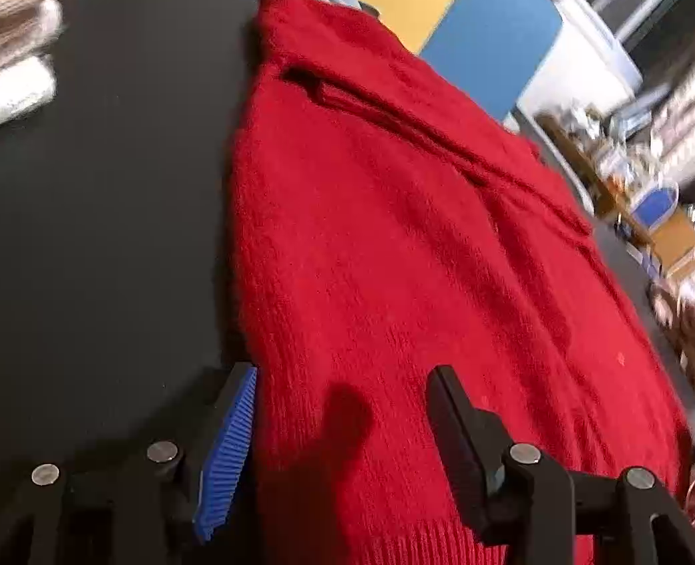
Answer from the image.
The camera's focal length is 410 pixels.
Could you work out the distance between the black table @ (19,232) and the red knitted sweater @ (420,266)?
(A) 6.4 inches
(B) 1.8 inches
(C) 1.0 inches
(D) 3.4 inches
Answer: A
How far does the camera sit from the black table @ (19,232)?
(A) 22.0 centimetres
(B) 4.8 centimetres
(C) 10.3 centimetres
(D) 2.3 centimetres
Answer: C
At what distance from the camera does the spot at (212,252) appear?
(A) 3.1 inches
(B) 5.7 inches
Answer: B
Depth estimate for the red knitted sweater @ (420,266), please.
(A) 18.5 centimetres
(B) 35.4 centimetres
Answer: A
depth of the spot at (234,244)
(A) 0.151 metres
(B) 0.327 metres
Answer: A
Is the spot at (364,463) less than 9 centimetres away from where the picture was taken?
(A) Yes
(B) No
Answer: B
